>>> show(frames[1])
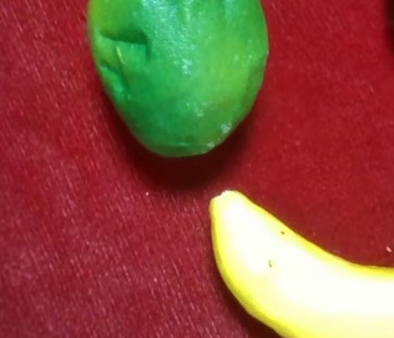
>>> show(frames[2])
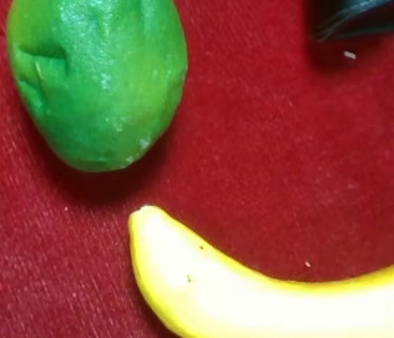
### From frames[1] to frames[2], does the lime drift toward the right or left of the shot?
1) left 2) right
1)

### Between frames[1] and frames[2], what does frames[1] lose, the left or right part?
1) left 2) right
2)

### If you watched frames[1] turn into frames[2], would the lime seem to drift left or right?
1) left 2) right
1)

